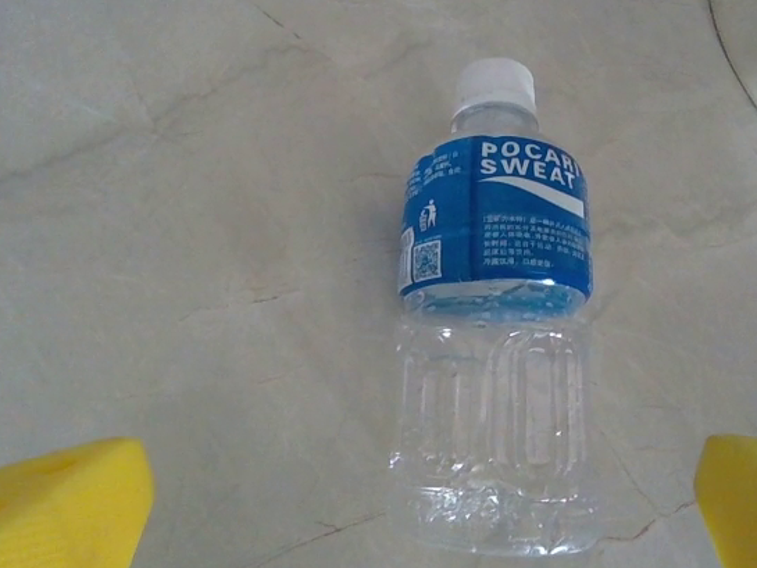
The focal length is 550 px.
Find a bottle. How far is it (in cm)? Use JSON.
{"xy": [496, 271], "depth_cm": 15.5}
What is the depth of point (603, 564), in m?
0.205
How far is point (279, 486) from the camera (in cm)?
17.4
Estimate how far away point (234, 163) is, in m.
0.196
